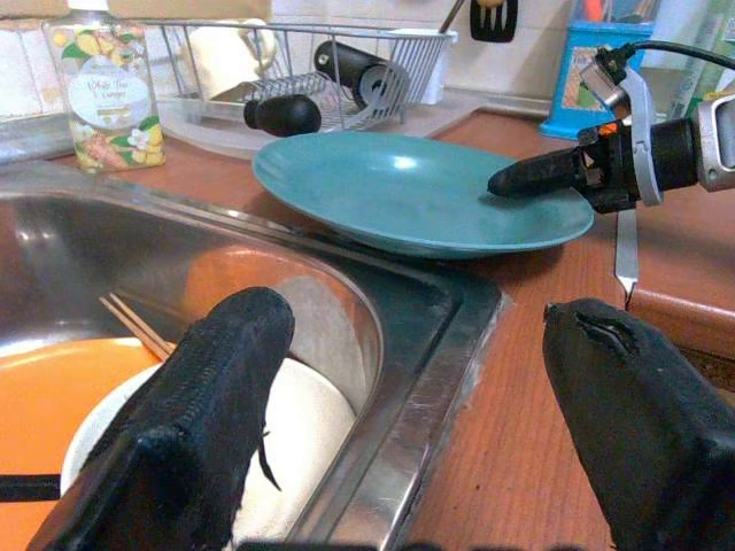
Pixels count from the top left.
[request] How far away from the viewer does the blue holder located at (575, 44) sit? Answer in a sentence.
[reply] It's roughly 59.7 cm from the lens.
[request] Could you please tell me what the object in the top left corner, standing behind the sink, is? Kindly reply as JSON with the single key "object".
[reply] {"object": "clear bottle with a floral and lemon pattern"}
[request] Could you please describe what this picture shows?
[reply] A robot's wrist camera looks over a kitchen counter and a metal sink holding dishes, while another robotic gripper on the right touches a teal plate near a dish rack and a patterned soap bottle.
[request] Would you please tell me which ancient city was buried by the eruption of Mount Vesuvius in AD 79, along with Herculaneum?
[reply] Pompeii
